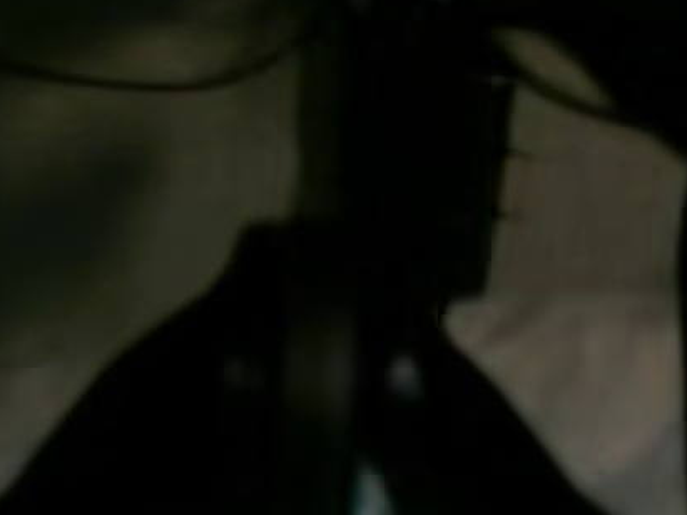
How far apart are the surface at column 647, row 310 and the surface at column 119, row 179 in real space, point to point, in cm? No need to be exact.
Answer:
42 cm
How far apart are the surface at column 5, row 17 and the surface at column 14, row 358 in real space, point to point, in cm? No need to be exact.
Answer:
23 cm
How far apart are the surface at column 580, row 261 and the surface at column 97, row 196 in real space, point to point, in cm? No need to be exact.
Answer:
36 cm
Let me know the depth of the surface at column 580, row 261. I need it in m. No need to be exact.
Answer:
0.70 m
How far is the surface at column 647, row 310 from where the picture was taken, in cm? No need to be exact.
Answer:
73 cm
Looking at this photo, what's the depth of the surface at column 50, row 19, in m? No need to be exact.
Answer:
0.54 m
